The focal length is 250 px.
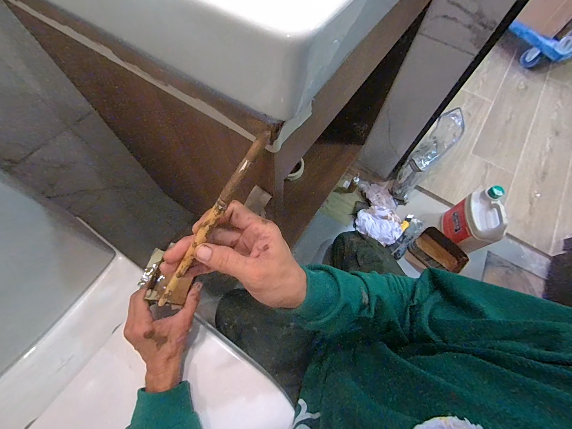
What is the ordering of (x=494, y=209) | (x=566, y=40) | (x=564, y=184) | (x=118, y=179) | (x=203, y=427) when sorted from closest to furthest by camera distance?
(x=203, y=427)
(x=118, y=179)
(x=494, y=209)
(x=564, y=184)
(x=566, y=40)

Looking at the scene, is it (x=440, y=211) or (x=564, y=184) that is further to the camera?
(x=564, y=184)

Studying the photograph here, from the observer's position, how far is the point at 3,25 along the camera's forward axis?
338mm

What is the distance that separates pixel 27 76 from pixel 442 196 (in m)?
1.345

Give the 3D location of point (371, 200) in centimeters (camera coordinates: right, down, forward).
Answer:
(35.8, -5.9, 104.3)

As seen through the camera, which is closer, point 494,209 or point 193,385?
point 193,385

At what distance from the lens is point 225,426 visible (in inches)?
14.90

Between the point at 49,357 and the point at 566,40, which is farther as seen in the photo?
the point at 566,40

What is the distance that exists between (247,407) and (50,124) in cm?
59.6

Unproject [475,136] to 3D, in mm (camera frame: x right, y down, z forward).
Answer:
(957, -394, 1261)

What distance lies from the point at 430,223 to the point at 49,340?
1190 mm

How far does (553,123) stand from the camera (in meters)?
1.398

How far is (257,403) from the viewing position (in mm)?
395

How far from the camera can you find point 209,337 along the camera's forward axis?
0.433 metres

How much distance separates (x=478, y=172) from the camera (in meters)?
1.162

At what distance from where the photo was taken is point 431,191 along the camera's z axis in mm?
1120

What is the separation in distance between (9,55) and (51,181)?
21.5 centimetres

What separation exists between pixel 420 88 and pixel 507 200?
0.739 m

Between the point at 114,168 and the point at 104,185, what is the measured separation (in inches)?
1.79

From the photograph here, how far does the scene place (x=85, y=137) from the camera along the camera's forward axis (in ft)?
1.678

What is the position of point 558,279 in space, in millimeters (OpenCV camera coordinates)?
(1031, 244, 944)

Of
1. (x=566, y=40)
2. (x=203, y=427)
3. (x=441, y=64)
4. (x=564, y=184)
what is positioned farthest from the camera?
(x=566, y=40)

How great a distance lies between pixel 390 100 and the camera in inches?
32.80
